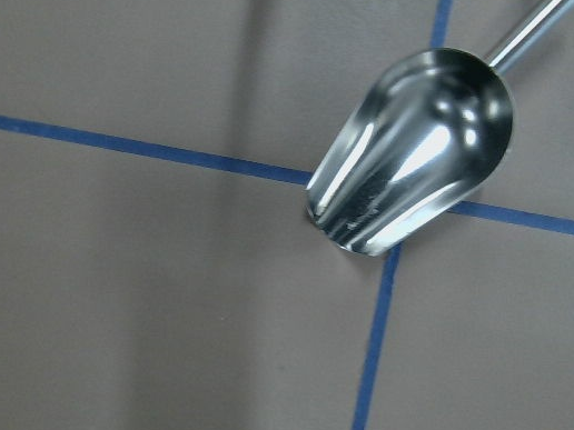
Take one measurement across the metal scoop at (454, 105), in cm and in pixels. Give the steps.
Real size ≈ 8.8 cm
Edges: (400, 61), (506, 148)
Size in pixels = √((506 - 400)² + (148 - 61)²) = 137 px
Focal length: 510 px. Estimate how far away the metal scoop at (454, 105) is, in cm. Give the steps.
Distance = focal length · real size / size in pixels = 510 · 8.8 / 137 = 32.8 cm
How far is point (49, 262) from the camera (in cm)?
37.6
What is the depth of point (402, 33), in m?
0.369
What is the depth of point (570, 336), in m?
0.365
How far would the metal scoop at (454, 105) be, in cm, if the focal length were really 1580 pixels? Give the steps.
Distance = focal length · real size / size in pixels = 1580 · 8.8 / 137 = 101.5 cm
